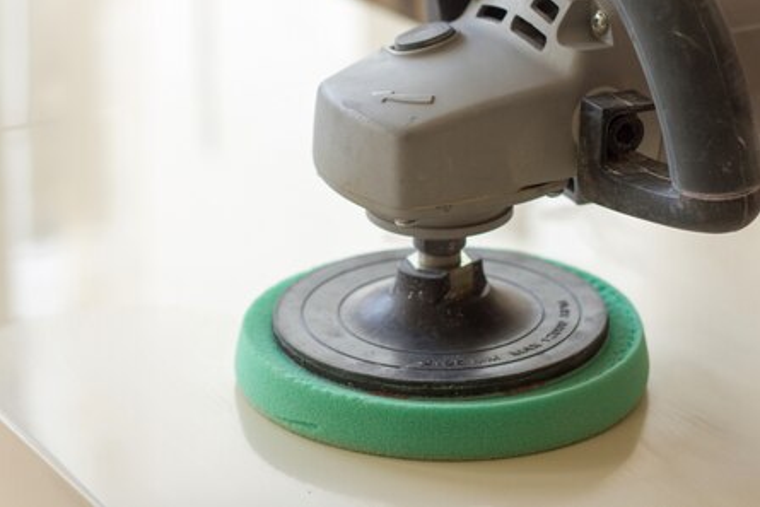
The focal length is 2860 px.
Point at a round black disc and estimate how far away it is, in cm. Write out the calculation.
Position in the image: (441, 330)
Edges: (274, 326), (605, 326)
Apparent size = 605 − 274 = 331 px
Actual size ≈ 12.6 cm
Distance = focal length × actual size ÷ apparent size = 2860 × 12.6 ÷ 331 = 108.9 cm
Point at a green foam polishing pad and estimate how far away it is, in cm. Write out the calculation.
Position in the image: (448, 415)
Edges: (246, 398), (643, 391)
Apparent size = √((643 − 246)² + (398 − 391)²) = 397 px
Actual size ≈ 14.6 cm
Distance = focal length × actual size ÷ apparent size = 2860 × 14.6 ÷ 397 = 105.2 cm
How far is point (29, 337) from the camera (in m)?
1.165
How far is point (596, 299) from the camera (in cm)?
111.6
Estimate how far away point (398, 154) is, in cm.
101.0
